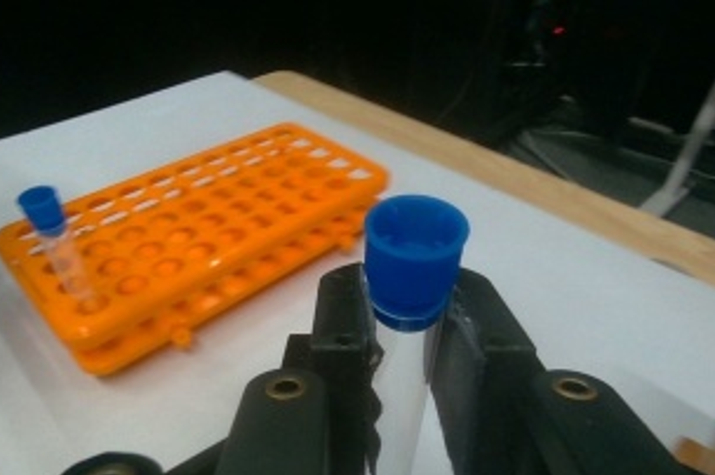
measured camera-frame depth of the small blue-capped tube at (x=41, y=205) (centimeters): 22
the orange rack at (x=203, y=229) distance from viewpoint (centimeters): 32
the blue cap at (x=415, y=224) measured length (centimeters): 2
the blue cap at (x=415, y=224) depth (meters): 0.08
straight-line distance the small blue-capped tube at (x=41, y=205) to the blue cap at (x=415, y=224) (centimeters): 20
